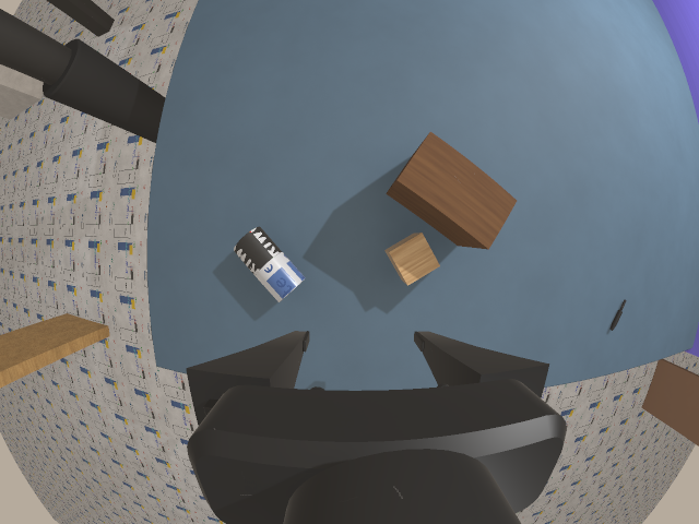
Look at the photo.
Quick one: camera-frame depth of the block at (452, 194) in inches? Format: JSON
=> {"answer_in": 6.1}
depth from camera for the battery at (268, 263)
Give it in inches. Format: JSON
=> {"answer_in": 7.4}
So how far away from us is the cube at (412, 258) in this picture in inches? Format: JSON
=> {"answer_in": 7.3}
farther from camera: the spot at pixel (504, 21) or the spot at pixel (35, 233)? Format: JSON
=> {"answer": "spot at pixel (35, 233)"}
